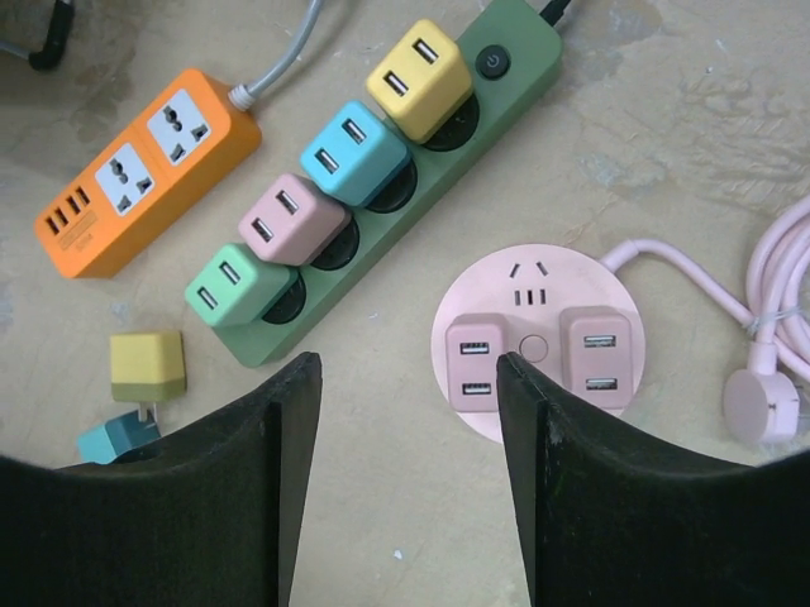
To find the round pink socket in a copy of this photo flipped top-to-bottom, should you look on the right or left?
right
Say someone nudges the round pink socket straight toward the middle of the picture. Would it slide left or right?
left
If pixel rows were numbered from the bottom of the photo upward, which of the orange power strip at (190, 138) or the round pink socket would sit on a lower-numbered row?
the round pink socket
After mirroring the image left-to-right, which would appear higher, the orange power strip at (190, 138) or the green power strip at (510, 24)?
the green power strip
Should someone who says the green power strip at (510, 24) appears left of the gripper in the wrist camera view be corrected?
yes
